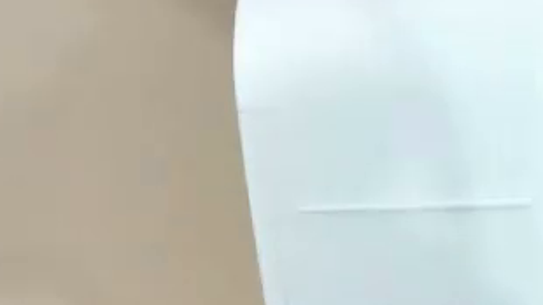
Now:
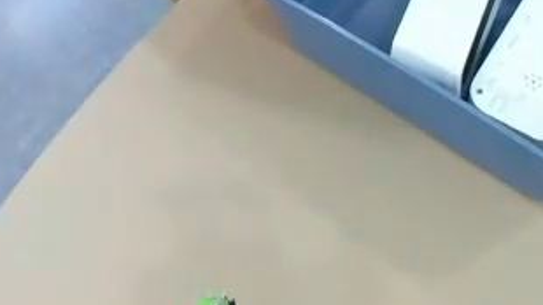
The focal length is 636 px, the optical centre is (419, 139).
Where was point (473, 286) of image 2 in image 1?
hidden
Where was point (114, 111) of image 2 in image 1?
out of view
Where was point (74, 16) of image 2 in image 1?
out of view
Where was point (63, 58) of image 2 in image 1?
out of view
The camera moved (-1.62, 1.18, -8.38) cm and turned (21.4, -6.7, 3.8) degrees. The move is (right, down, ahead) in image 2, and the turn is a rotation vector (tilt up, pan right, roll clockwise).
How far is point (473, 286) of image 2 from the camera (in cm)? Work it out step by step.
Match in image 1: hidden, so can't triangulate
Depth by eye ≈ 41.6 cm
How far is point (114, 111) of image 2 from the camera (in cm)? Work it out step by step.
Match in image 1: out of view, so can't triangulate
Depth by eye ≈ 47.4 cm
